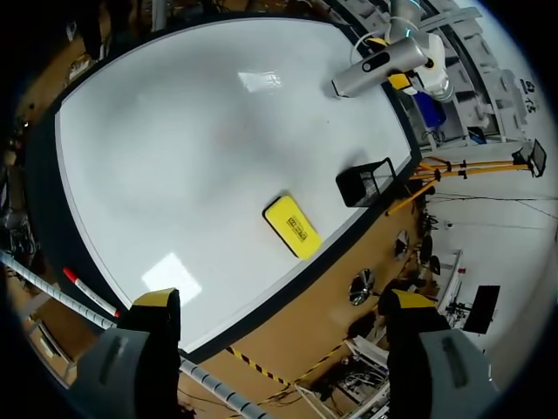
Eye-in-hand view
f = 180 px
- estimated depth of the eraser at (x=292, y=227): 0.292 meters
- range to the basket at (x=365, y=183): 0.314 meters
- nearer of point (x=415, y=99) and the board at (x=219, y=131): the board at (x=219, y=131)
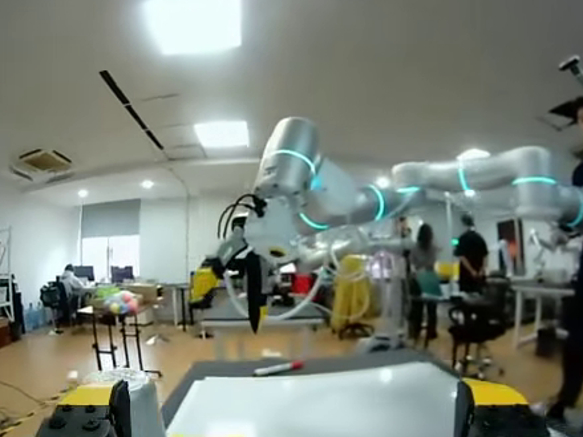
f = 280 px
- estimated depth of point (x=323, y=130): 3.335 meters
- range to point (x=122, y=92): 2.052 meters
- nearer of point (x=96, y=144) and point (x=470, y=173): point (x=470, y=173)
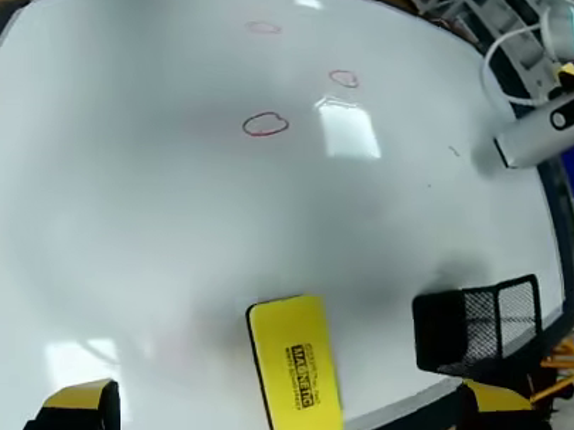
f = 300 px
- estimated depth of point (x=183, y=239): 0.208 meters
- range to the yellow eraser at (x=298, y=371): 0.177 meters
- nearer of point (x=304, y=284) and point (x=265, y=83): point (x=304, y=284)
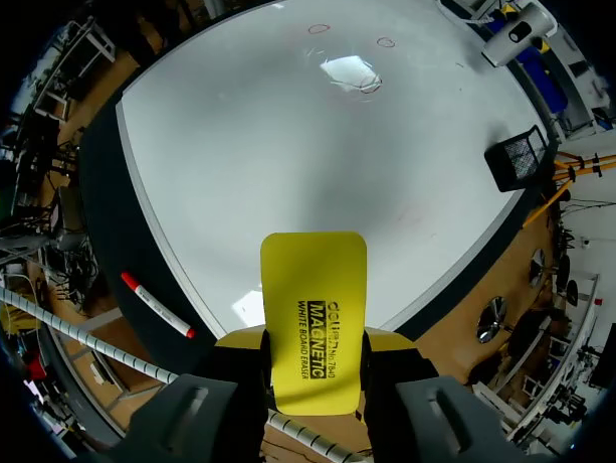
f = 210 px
- estimated depth of the flat yellow eraser at (x=312, y=312): 0.085 meters
- range to point (x=456, y=333): 0.244 meters
- nearer of point (x=376, y=194) and point (x=274, y=256): point (x=274, y=256)
